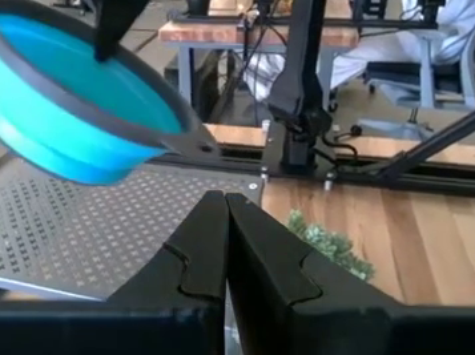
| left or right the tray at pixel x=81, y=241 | left |
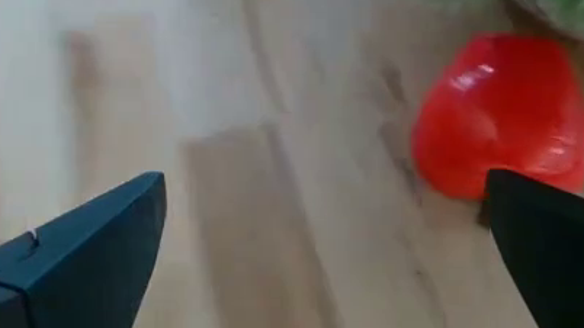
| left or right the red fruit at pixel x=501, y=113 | right |
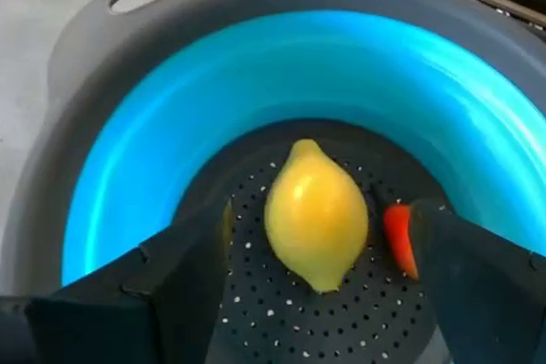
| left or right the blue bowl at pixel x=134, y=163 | left |
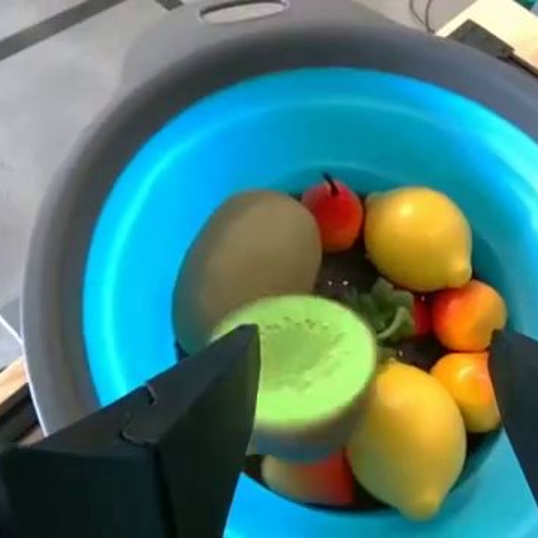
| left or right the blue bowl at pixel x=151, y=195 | left |
